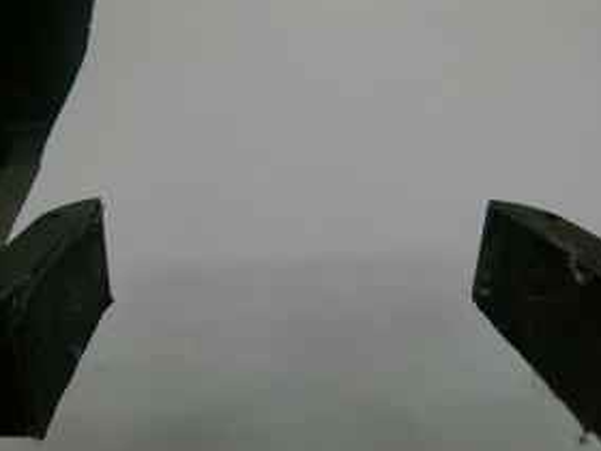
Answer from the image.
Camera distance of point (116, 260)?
Approx. 169 millimeters.

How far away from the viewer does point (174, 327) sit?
Approx. 151 millimeters.

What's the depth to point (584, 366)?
Approx. 81 millimeters.

